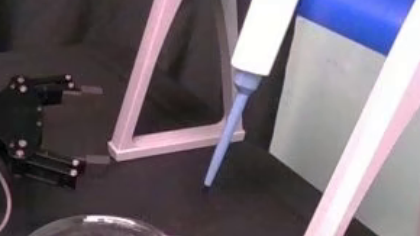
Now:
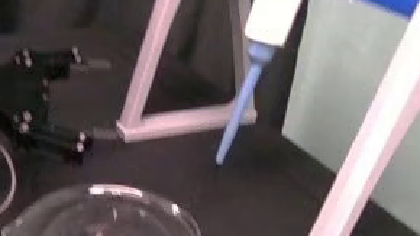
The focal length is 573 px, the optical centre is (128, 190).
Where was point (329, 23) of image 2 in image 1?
[315, 45]
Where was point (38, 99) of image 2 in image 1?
[32, 125]
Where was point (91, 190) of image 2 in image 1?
[86, 219]
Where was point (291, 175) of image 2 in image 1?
[278, 195]
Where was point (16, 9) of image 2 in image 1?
[10, 27]
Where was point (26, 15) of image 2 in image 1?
[19, 33]
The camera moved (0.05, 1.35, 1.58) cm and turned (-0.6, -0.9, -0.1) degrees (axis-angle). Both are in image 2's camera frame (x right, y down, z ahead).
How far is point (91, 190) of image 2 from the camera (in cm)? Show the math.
Same point in image 1: (86, 219)
Lens distortion: small
With the camera's turn undone = (86, 219) rotated by (0.6, 0.9, 0.1) degrees = (95, 213)
Parallax in y = 213 − 190 = 23 px
Pixels from centre = 213 − 190 = 23 px
Depth = (focal length × move down − pixels from centre × move ahead) / parallax = (573 × 1.35 − 23 × 1.58) / 23 = (773.55 − 36.34) / 23 = 737.21 / 23 = 32.1 cm
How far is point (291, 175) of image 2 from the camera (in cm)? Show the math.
Same point in image 1: (278, 195)
Lens distortion: small
With the camera's turn undone = (278, 195) rotated by (0.6, 0.9, 0.1) degrees = (288, 189)
Parallax in y = 189 − 175 = 14 px
Pixels from centre = 189 − 190 = -1 px
Depth = (focal length × move down − pixels from centre × move ahead) / parallax = (573 × 1.35 − (-1) × 1.58) / 14 = (773.55 − (-1.58)) / 14 = 775.13 / 14 = 55.4 cm
